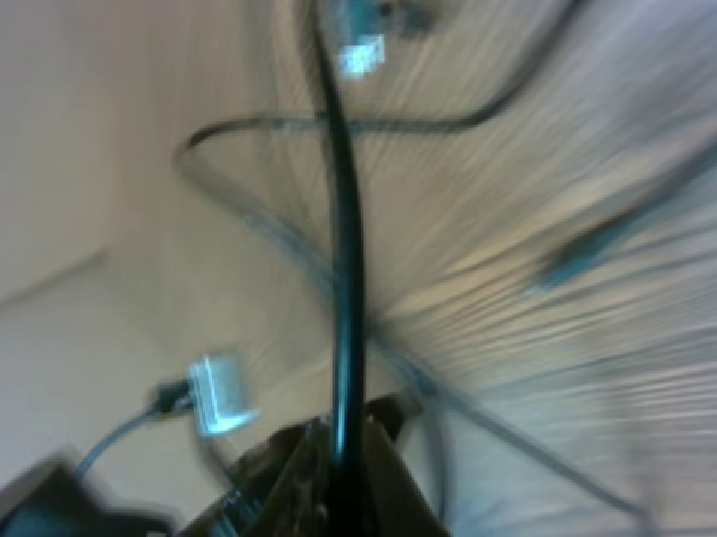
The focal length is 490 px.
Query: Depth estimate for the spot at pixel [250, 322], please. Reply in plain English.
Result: The distance between the lens and the spot at pixel [250, 322] is 53.7 centimeters.
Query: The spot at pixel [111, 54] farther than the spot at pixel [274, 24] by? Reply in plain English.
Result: The distance from the camera to the spot at pixel [111, 54] exceeds that to the spot at pixel [274, 24] by 16.6 centimeters.
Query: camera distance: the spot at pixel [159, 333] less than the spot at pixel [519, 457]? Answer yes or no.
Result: No
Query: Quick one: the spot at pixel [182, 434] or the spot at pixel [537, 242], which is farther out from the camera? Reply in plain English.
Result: Between the spot at pixel [537, 242] and the spot at pixel [182, 434], the more distant from the lens is the spot at pixel [182, 434].
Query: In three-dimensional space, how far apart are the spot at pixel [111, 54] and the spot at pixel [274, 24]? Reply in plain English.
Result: The distance from the spot at pixel [111, 54] to the spot at pixel [274, 24] is 24.6 centimeters.
